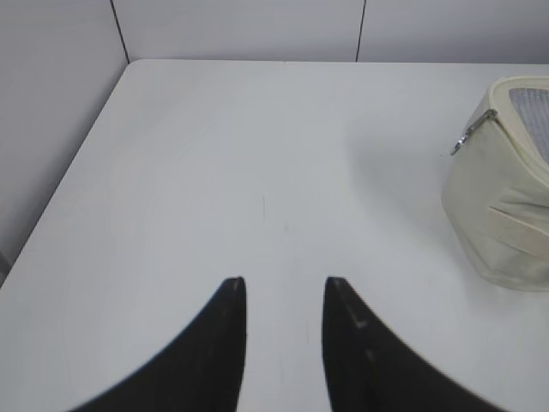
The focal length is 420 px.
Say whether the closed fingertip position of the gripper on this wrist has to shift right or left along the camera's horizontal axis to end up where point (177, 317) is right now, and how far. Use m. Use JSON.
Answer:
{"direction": "left", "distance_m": 0.093}

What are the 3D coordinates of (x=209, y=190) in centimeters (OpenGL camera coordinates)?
(-7.8, 0.2, -50.9)

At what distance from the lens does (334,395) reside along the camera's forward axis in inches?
4.03

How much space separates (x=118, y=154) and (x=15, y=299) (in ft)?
0.72

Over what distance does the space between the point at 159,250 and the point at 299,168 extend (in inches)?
7.80

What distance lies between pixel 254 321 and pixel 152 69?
50.0 centimetres

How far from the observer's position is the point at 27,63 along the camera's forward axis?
491 mm

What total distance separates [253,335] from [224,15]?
0.53m

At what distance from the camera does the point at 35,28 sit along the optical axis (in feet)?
1.65

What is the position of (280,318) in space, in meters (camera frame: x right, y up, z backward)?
(0.006, -0.116, -0.390)

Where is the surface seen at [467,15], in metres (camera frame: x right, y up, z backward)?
(0.314, 0.288, -0.693)

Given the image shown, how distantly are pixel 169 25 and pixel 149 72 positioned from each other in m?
0.09

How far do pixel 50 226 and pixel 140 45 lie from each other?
0.39 metres

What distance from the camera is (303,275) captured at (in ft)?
1.38

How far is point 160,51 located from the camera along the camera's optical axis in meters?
0.74

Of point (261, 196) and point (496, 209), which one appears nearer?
point (496, 209)

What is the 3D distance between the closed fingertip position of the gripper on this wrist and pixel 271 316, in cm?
28.3

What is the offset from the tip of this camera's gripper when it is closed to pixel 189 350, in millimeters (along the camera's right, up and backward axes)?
(-19, 6, 40)

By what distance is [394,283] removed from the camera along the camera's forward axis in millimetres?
413

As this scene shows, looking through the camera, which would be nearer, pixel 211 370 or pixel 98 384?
pixel 211 370

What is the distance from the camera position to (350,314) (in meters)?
0.09

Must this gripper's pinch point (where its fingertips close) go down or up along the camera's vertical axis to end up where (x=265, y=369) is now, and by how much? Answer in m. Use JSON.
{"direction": "down", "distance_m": 0.114}

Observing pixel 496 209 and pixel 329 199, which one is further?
pixel 329 199

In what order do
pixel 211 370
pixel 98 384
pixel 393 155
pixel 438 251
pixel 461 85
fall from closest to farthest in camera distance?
pixel 211 370, pixel 98 384, pixel 438 251, pixel 393 155, pixel 461 85

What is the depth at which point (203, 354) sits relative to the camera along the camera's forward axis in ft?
0.26

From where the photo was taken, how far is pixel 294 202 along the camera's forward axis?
0.49m

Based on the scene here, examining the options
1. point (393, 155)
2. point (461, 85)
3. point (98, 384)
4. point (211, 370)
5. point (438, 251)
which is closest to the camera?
point (211, 370)
